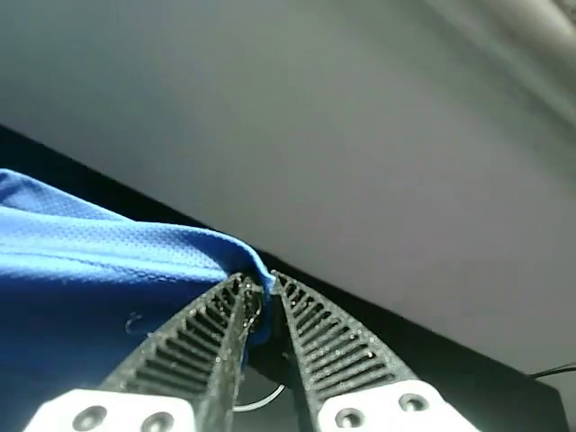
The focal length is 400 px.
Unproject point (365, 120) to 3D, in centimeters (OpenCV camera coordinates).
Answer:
(4.8, -6.8, 28.5)

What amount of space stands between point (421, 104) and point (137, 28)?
193 millimetres

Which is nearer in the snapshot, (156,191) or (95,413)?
(95,413)

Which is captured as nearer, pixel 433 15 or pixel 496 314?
pixel 433 15

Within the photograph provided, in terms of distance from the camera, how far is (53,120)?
0.33 m

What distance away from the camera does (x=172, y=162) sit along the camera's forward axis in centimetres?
33.8

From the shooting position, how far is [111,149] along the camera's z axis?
1.115 ft

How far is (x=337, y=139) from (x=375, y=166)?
3.8cm

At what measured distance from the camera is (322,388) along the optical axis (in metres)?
0.09

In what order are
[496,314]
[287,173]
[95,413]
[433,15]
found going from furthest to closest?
[496,314]
[287,173]
[433,15]
[95,413]

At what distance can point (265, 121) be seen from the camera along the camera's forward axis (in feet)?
0.97

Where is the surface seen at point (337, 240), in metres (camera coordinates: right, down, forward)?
(0.036, 0.022, 0.369)

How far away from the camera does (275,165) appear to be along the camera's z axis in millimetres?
322

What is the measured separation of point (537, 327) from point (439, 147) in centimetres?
25.4

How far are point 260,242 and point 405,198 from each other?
143 millimetres

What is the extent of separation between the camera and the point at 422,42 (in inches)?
9.77

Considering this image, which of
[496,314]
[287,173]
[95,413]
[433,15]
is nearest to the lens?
[95,413]

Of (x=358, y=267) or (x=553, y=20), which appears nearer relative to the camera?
(x=553, y=20)

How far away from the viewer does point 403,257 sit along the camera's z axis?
14.64 inches

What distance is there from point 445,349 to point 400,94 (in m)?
0.29

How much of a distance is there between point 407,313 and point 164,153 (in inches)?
11.44

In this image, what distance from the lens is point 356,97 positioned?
0.28 m

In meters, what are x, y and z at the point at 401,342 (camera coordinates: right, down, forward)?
(0.105, 0.127, 0.411)
